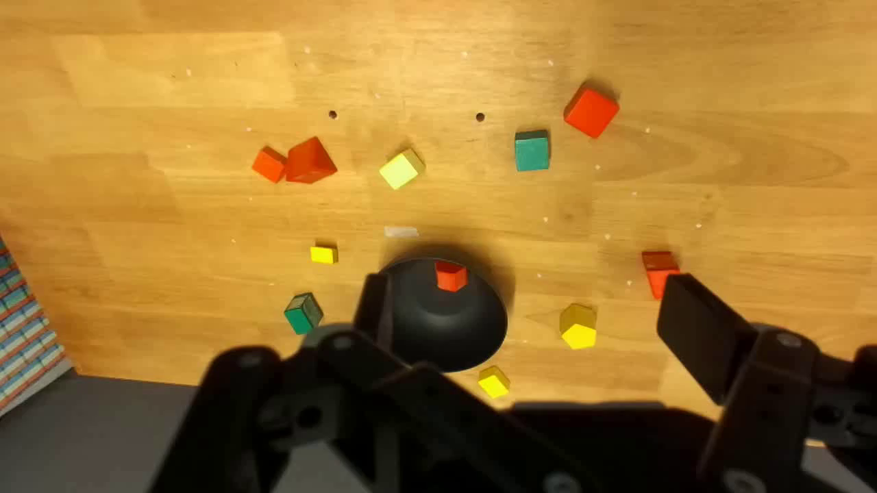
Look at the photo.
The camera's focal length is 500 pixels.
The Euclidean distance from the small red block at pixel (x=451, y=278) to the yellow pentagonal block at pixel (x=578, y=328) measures 16.2 centimeters.
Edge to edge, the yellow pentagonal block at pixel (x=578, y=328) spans 4.3 centimeters.
